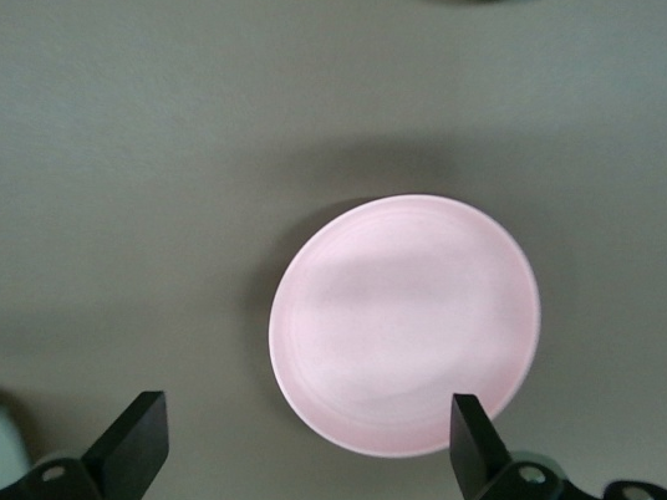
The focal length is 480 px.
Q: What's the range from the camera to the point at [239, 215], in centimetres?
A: around 34.0 cm
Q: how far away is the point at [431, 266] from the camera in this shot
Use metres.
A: around 0.364 m
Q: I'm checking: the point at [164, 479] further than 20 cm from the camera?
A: yes
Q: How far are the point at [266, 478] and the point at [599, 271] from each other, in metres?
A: around 0.318 m
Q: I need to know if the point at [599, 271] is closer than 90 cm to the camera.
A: yes
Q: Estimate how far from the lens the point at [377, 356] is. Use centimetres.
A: around 37.4 cm
